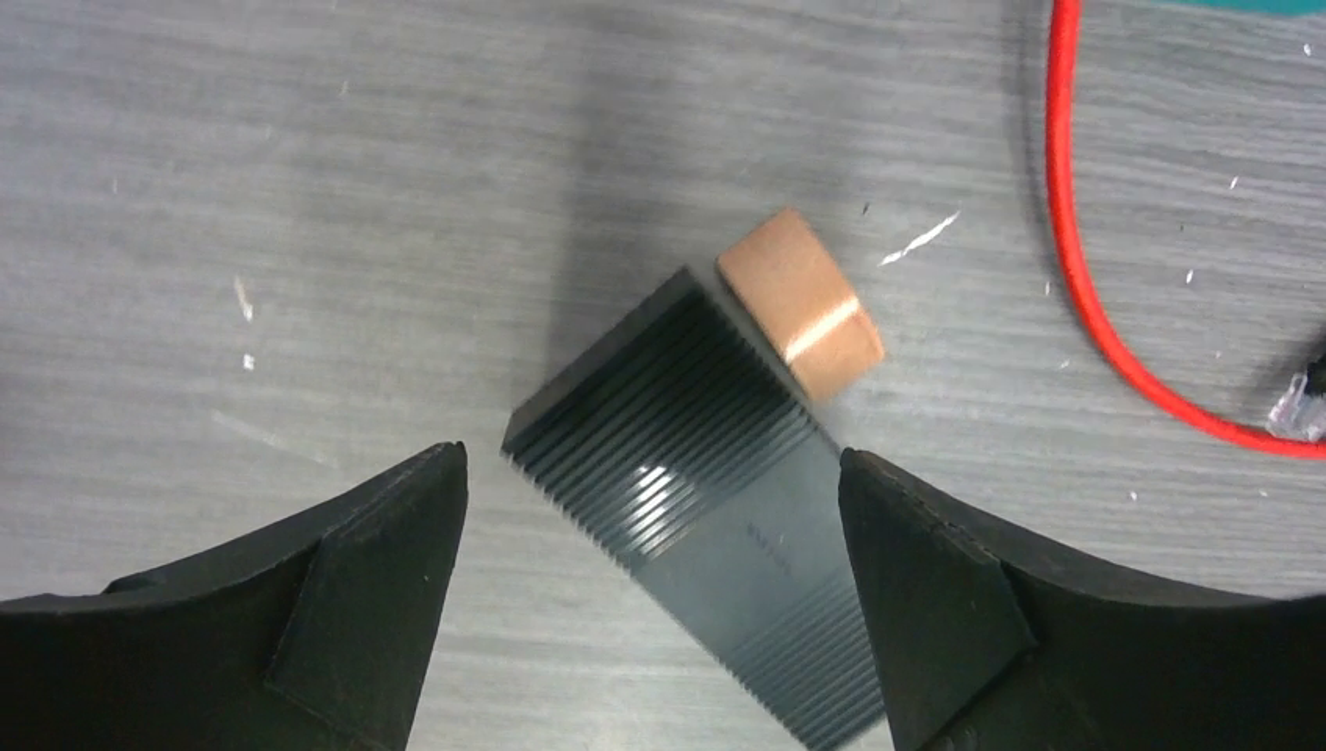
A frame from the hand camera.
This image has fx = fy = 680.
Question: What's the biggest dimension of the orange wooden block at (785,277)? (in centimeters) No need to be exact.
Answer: roughly 5 centimeters

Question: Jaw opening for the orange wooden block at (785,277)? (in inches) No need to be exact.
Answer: roughly 1 inch

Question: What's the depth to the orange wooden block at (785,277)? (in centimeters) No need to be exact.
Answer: roughly 18 centimeters

